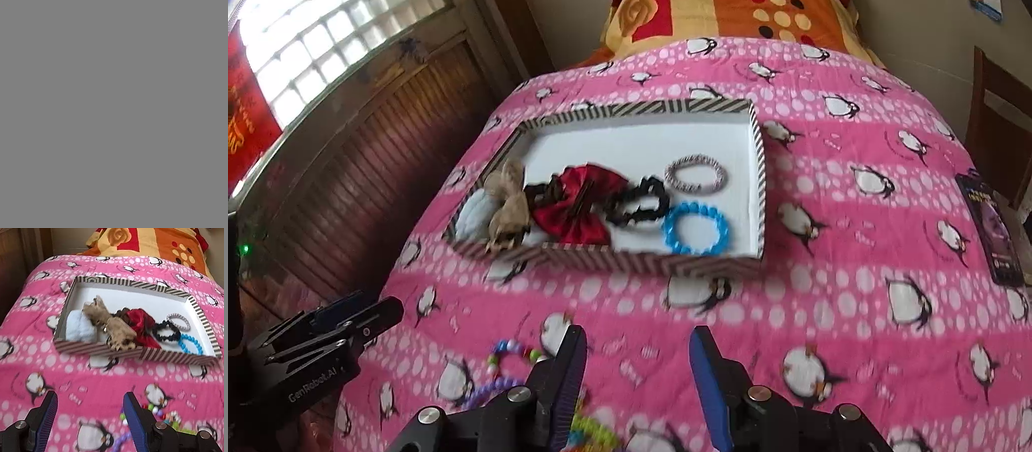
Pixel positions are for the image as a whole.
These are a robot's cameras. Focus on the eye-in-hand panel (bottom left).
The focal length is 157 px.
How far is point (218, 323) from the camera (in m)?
0.343
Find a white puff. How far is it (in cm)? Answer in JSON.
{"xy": [78, 328], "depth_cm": 24.5}
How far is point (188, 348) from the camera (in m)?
0.281
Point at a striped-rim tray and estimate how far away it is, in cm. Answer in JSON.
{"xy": [175, 358], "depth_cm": 24.6}
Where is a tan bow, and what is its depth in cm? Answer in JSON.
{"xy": [112, 324], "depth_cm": 24.7}
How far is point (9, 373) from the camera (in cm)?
24.4
